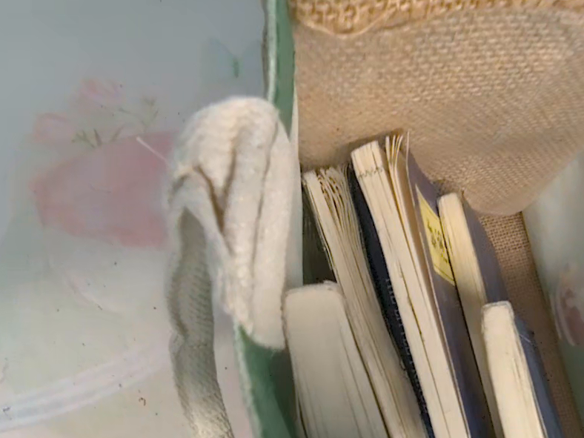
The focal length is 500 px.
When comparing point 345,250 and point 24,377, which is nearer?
point 345,250

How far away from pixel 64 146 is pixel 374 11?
0.282 meters

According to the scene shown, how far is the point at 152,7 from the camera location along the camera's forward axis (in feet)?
1.260

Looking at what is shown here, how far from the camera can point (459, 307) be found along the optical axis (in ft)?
0.572

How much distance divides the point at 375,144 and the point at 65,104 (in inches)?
10.26

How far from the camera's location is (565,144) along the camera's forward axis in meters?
0.216

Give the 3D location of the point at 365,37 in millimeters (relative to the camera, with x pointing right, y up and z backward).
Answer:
(19, 40, -126)

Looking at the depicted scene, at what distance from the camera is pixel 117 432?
11.59 inches

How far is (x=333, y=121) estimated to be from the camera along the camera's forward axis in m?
0.157

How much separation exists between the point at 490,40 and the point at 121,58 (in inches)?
11.53

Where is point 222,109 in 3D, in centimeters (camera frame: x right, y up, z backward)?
(-1.1, 1.6, -8.5)

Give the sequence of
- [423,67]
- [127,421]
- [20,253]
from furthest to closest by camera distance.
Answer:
[20,253], [127,421], [423,67]

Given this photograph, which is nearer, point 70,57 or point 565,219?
point 565,219

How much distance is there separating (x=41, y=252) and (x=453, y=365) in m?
0.272

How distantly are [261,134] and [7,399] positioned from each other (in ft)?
0.947

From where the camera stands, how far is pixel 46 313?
316 millimetres

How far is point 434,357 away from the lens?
0.143 meters

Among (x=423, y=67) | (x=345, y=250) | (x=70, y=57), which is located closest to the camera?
(x=423, y=67)

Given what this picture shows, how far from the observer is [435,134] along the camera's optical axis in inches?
7.06

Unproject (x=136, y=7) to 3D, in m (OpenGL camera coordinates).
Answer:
(-0.104, 0.134, -0.384)

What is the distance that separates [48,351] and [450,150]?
25.6 cm

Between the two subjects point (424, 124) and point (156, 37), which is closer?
point (424, 124)

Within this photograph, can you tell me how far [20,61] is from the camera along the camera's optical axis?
369mm
